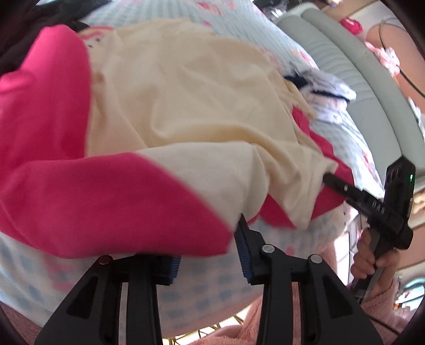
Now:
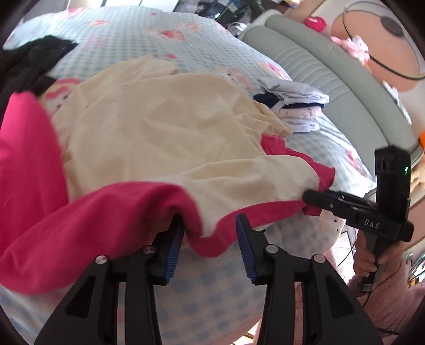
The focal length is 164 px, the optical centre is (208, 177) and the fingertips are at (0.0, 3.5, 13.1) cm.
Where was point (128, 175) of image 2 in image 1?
[159, 111]
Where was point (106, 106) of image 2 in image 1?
[142, 50]
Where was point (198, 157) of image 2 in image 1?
[229, 112]
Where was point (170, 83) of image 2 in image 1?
[208, 41]
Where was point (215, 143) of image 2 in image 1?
[247, 102]
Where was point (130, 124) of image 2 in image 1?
[166, 68]
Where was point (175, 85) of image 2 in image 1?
[213, 44]
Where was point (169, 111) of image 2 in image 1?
[205, 65]
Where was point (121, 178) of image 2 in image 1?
[150, 111]
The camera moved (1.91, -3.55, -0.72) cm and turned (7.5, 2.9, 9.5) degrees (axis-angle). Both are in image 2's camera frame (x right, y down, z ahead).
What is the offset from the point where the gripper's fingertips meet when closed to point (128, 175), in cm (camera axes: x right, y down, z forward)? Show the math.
Match in image 1: (159, 111)
Lens distortion: too large to triangulate
Depth by eye ≈ 14.6 cm
Right of the camera ≈ -7.8 cm
Down from the camera ≈ -0.2 cm
Offset = (right, down, depth) − fingertips = (-7.8, -0.2, 14.6) − (0.0, 3.5, 13.1) = (-7.8, -3.7, 1.5) cm
Between the fingers? no
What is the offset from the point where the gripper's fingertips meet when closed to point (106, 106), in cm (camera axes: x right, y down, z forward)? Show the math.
Match in image 1: (142, 50)
Lens distortion: too large to triangulate
Depth by eye ≈ 15.8 cm
Right of the camera ≈ -12.6 cm
Down from the camera ≈ -8.7 cm
Offset = (right, down, depth) − fingertips = (-12.6, -8.7, 15.8) − (0.0, 3.5, 13.1) = (-12.6, -12.2, 2.7) cm
Between the fingers? no
